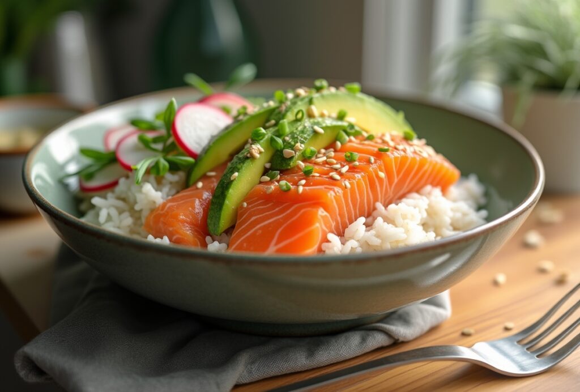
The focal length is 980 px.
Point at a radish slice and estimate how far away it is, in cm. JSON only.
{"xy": [197, 126], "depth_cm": 47.4}
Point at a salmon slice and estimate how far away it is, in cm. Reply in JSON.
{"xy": [335, 193], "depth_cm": 40.8}
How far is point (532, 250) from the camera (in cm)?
50.5
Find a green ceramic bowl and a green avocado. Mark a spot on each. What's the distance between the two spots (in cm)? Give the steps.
Green ceramic bowl: at (278, 275), depth: about 36.0 cm
Green avocado: at (256, 168), depth: about 42.8 cm
Offset across the image: about 4.2 cm
Depth offset = 42.8 - 36.0 = 6.8 cm
Straight-line distance = sqrt(offset across the image^2 + depth offset^2) = sqrt(4.2^2 + 6.8^2) = 8.0 cm
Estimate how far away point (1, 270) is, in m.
0.492
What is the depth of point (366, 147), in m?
0.442
